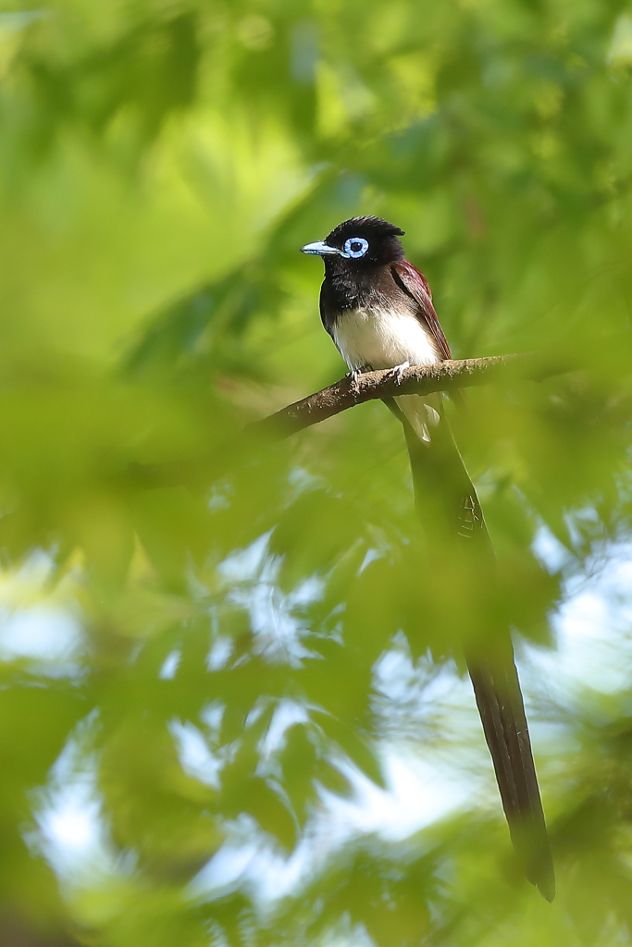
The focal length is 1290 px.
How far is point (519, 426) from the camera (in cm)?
44.3
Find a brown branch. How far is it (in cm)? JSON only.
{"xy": [406, 387], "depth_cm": 62.0}
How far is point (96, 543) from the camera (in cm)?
43.2
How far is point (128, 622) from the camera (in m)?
0.604
